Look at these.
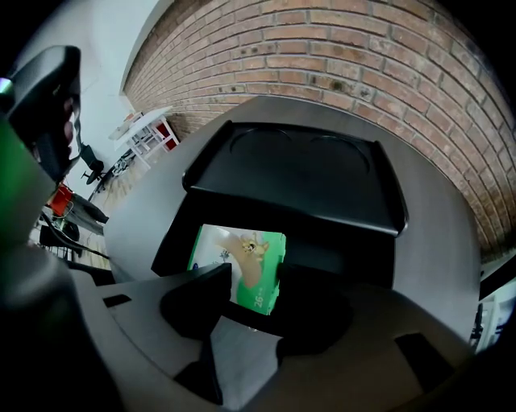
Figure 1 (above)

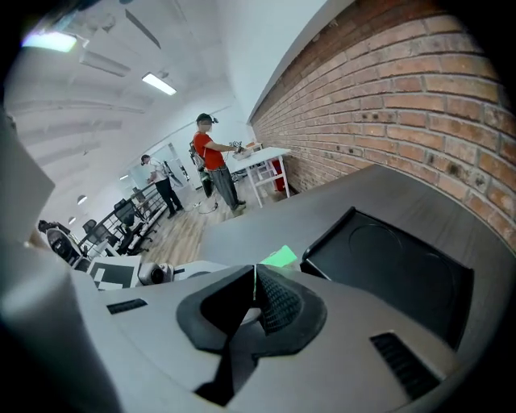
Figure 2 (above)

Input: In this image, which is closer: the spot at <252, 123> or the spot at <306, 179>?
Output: the spot at <306, 179>
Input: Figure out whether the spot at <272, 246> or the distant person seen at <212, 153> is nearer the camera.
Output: the spot at <272, 246>
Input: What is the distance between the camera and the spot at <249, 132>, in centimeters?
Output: 335.2 cm
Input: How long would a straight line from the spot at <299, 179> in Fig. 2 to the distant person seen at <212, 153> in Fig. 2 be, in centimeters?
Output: 115.3 cm
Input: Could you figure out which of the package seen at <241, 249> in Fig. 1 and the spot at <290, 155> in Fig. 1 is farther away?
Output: the spot at <290, 155> in Fig. 1
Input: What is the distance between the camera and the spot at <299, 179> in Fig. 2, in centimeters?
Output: 147.4 cm
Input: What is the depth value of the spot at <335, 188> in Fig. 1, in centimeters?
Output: 11.0 cm
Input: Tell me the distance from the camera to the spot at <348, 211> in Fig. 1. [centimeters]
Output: 9.7 cm
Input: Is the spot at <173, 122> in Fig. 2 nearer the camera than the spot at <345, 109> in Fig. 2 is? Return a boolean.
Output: false
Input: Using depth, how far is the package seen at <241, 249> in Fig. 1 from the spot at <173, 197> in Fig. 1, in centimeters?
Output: 19.0 cm
